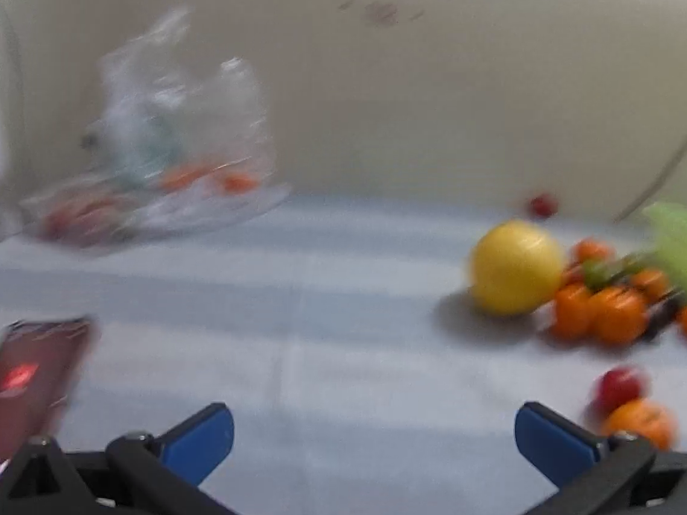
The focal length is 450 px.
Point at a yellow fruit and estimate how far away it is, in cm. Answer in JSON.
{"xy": [515, 262], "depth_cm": 27.1}
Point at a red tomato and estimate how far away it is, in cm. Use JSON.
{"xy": [622, 385], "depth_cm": 20.8}
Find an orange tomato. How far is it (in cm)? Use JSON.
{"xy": [642, 417], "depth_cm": 18.2}
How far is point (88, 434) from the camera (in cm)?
19.1
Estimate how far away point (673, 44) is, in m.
0.397
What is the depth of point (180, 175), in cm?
41.7
